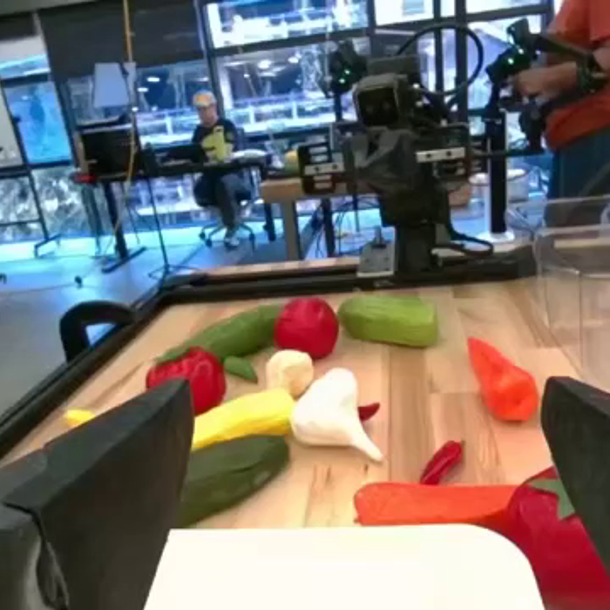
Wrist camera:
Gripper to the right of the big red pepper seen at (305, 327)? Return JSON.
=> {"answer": true}
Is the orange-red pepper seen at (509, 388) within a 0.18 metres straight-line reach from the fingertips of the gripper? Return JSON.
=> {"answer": false}
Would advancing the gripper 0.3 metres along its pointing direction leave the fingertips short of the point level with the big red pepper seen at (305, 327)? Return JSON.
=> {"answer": true}
